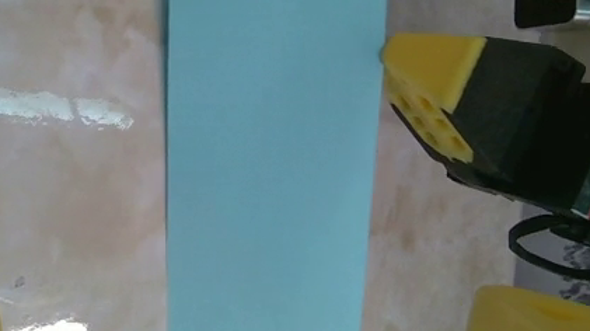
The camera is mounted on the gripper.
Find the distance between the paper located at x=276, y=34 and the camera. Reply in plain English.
Maybe 9 inches.
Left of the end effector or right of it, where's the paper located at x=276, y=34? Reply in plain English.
Right, that's it.
